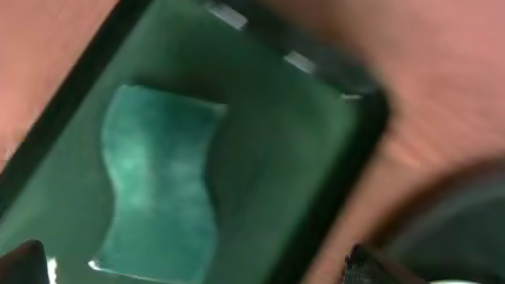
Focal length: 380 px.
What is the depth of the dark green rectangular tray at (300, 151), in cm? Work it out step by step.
Actual size ≈ 20.0 cm
Opposite edges: (44, 111), (300, 279)
Apparent size = √((300 - 44)² + (279 - 111)²) = 306 px
Depth = focal length × actual size / apparent size = 380 × 20.0 / 306 = 24.8 cm
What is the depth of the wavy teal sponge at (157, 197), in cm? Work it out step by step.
Actual size ≈ 12.4 cm
Opposite edges: (150, 279), (166, 93)
Apparent size = √((166 - 150)² + (279 - 93)²) = 187 px
Depth = focal length × actual size / apparent size = 380 × 12.4 / 187 = 25.2 cm
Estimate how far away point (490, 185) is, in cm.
27.6
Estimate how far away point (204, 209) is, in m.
0.258
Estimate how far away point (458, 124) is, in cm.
28.5
